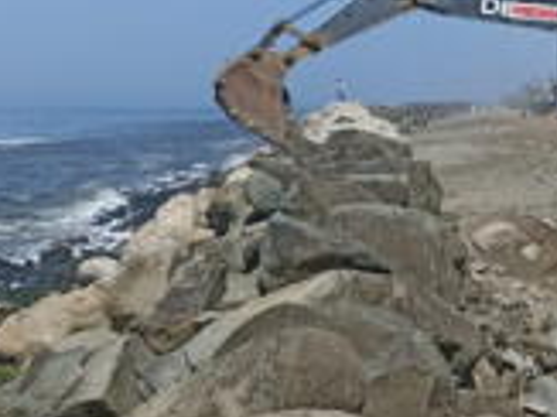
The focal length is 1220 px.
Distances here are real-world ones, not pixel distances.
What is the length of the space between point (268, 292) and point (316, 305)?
1.83 m

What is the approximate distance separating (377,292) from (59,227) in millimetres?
30011

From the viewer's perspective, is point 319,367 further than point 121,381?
No

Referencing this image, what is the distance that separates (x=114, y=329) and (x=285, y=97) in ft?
24.6

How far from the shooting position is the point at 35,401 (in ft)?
23.5

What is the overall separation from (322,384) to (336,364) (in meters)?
0.13

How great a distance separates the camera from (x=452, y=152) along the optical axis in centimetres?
5461

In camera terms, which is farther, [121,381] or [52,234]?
[52,234]

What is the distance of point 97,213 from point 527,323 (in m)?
31.1

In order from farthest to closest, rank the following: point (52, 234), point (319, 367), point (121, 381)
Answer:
1. point (52, 234)
2. point (121, 381)
3. point (319, 367)

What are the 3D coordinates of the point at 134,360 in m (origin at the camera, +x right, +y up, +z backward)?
(-0.76, -0.85, -7.35)

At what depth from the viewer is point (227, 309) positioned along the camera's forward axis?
8.79 metres

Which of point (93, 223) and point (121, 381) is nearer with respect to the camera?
point (121, 381)

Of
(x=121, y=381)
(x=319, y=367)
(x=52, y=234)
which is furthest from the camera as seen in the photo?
(x=52, y=234)

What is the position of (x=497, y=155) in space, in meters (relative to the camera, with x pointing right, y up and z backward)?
(8.82, 2.11, -49.27)

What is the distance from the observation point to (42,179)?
191 feet

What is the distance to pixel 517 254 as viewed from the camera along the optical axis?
54.9ft

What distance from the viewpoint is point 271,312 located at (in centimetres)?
713

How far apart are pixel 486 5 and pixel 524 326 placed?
8443 millimetres

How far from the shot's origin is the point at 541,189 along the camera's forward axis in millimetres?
30099

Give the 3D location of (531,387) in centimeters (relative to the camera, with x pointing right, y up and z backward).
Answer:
(171, -123, -824)

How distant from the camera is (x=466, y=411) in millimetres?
6438

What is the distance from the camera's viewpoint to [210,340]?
7.51 m
